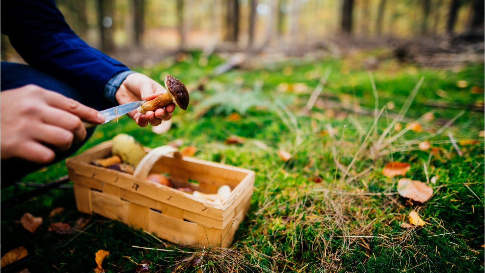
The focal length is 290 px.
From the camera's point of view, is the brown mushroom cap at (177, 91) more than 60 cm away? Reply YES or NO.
NO

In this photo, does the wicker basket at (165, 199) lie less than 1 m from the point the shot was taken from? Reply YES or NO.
YES

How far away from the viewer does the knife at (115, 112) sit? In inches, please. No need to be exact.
17 in

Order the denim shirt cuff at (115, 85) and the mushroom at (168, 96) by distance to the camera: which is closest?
the mushroom

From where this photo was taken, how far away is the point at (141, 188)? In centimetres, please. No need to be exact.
55 cm

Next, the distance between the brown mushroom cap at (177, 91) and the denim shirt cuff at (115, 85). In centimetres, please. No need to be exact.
18 cm

